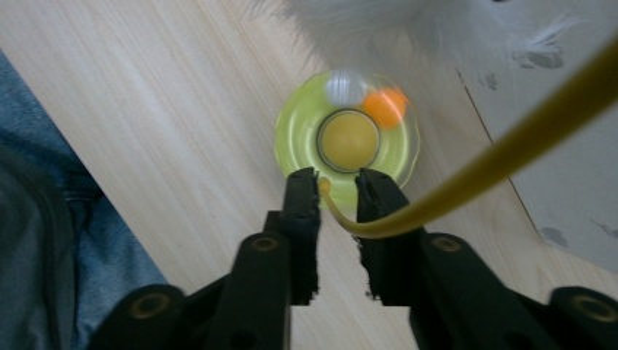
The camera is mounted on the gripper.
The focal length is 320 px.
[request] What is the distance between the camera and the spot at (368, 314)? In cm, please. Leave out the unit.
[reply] 25.6
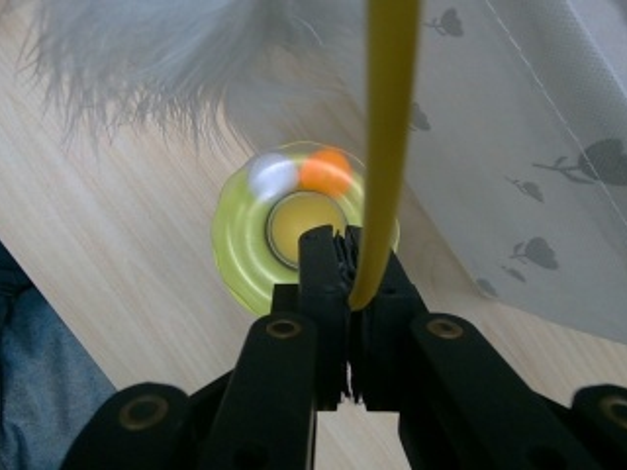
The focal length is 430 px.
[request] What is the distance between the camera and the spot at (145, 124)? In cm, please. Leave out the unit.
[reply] 30.7
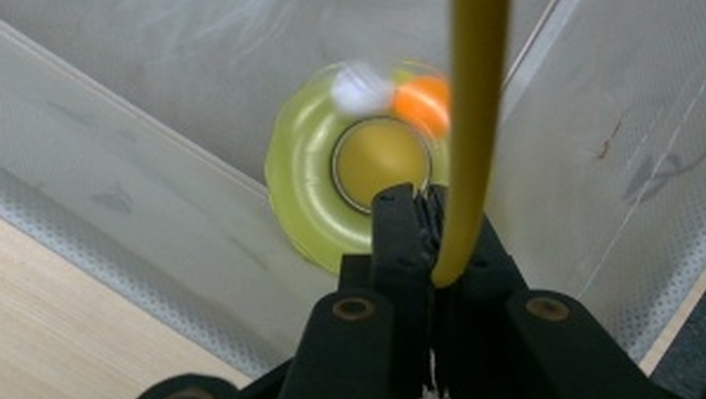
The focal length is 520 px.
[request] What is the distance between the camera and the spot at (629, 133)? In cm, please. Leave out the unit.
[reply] 13.1
